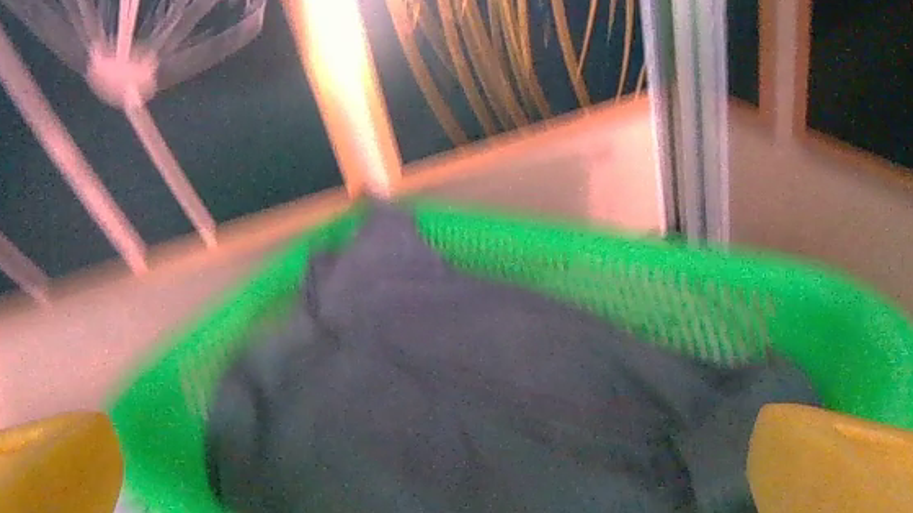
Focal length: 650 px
sideways offset of the green basket at (877, 355) from fingertips = 20.0 cm to the right
the green basket at (877, 355) distance along gripper axis = 15.6 cm
